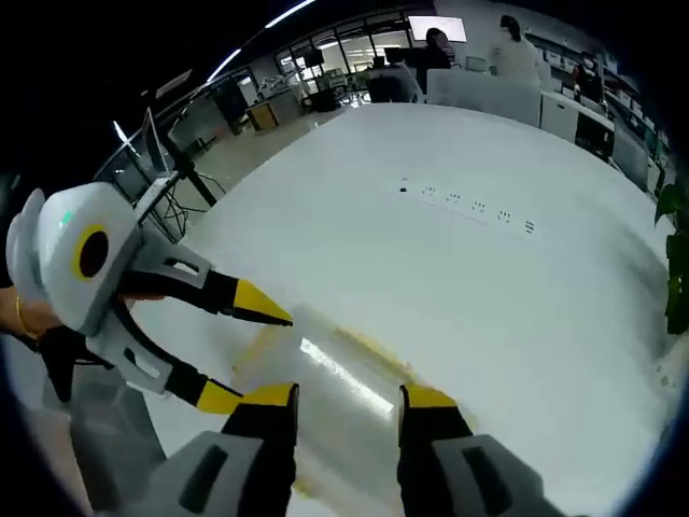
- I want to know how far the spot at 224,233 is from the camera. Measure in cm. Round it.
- 43 cm
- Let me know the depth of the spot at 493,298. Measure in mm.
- 207 mm
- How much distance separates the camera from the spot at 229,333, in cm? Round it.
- 27 cm
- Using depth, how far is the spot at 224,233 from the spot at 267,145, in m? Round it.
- 3.33 m
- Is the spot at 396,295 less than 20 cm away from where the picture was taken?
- no
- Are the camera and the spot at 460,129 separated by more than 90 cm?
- no
